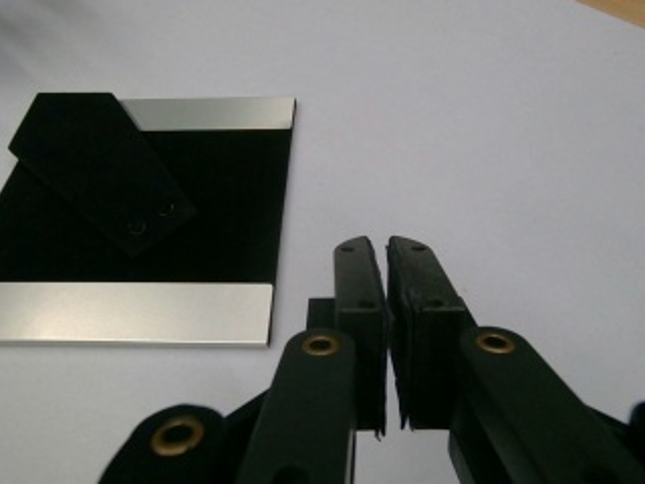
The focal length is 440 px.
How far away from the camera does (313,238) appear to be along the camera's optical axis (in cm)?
22.3

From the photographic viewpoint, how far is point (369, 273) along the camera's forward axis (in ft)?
0.289

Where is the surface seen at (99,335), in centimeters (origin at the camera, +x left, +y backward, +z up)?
(10.1, -20.3, -4.3)

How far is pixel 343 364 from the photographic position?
0.211 feet

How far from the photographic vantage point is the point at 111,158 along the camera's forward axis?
0.260 meters

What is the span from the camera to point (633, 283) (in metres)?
0.200

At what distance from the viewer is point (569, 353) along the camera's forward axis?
0.185 meters

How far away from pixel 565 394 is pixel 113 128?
0.922 feet

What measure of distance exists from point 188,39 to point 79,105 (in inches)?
3.64

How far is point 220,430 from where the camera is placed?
56 millimetres

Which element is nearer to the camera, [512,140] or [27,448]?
[27,448]

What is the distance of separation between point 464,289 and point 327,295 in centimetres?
6.4

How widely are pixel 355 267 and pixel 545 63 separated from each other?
0.884 ft

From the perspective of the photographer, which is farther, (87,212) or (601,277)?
(87,212)

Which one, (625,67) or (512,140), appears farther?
(625,67)

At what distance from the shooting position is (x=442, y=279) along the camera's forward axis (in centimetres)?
8.4

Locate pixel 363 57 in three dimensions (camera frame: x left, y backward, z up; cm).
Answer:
(-2.9, -29.7, 12.6)
